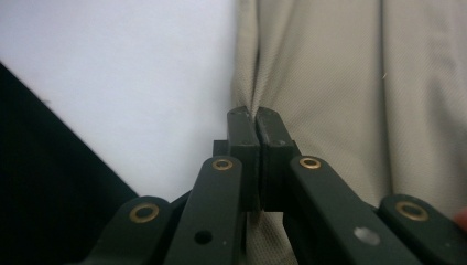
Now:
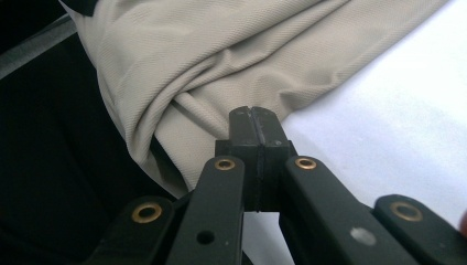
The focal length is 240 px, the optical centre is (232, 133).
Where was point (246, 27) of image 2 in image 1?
out of view
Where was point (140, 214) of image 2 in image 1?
on the gripper
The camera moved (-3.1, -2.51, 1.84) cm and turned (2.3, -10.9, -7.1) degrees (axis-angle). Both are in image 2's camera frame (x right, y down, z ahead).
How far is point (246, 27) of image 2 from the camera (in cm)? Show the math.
Match in image 1: out of view, so can't triangulate
Depth ≈ 12.8 cm
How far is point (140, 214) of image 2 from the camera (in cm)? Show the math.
Match in image 1: it moves with the camera, so can't triangulate
Depth ≈ 6.0 cm
